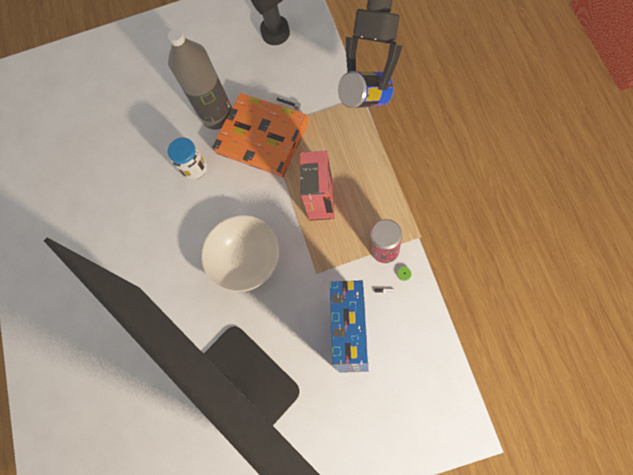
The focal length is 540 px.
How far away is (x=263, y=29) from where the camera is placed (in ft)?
4.673

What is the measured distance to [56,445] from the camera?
1181 mm

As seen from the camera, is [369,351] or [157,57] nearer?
[369,351]

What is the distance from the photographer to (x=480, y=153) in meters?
2.047

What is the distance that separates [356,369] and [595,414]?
1078 millimetres

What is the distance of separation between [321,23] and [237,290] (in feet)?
2.508

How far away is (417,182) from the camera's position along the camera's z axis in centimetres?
203.7

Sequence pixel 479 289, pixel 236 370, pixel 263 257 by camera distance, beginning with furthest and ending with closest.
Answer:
pixel 479 289 > pixel 263 257 > pixel 236 370

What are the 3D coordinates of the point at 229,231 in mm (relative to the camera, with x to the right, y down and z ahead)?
(-202, -14, 1263)

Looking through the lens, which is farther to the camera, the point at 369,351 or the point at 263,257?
the point at 263,257

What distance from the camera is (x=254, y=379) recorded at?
1172mm

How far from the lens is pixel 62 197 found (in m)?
1.370

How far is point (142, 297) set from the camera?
1066mm

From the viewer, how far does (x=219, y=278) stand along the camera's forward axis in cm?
122.9

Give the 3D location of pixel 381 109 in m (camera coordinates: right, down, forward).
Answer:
(0.259, -0.506, 2.147)

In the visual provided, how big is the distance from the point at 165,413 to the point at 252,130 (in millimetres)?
684

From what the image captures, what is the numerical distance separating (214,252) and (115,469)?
50.5cm

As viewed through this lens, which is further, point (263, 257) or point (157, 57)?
point (157, 57)

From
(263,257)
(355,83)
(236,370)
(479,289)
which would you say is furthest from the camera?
(479,289)

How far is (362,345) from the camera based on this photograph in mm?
976

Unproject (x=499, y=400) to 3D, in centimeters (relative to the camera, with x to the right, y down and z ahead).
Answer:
(59.9, 53.4, 177.2)

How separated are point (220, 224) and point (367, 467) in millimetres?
609

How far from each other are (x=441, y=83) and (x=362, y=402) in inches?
57.14
